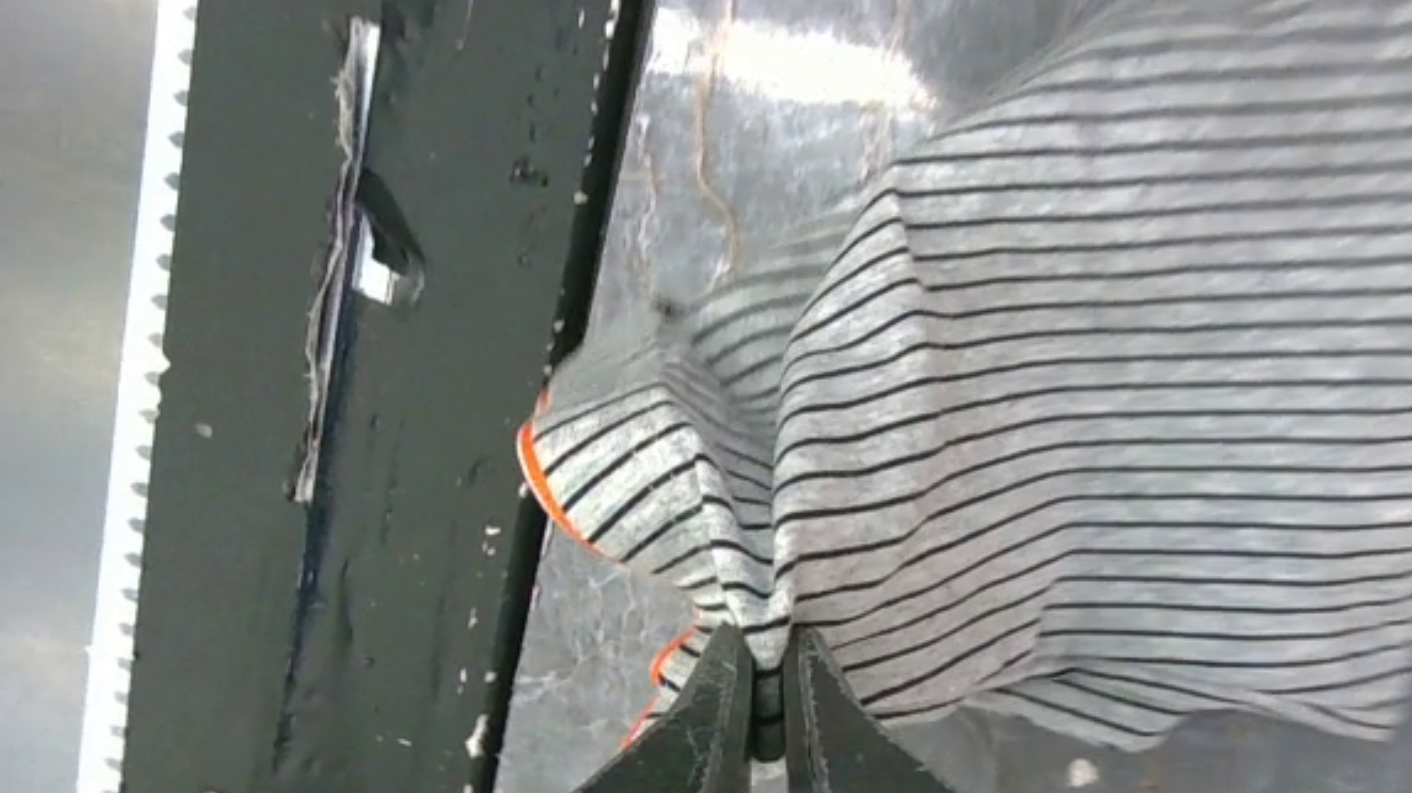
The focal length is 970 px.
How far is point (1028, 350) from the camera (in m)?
0.19
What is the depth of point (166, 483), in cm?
27.4
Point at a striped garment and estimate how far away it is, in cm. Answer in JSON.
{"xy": [1115, 432], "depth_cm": 20.0}
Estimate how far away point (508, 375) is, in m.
0.25
